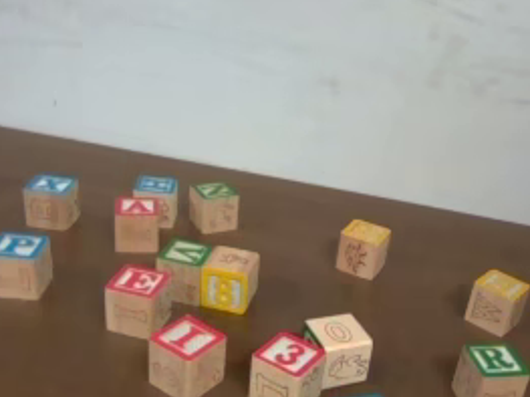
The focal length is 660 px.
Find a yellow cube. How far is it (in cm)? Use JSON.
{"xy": [230, 271], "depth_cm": 42.0}
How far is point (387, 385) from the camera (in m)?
0.389
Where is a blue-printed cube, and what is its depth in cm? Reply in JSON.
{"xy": [21, 260], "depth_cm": 39.6}
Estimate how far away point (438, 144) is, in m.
0.601
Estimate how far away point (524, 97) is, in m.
0.569
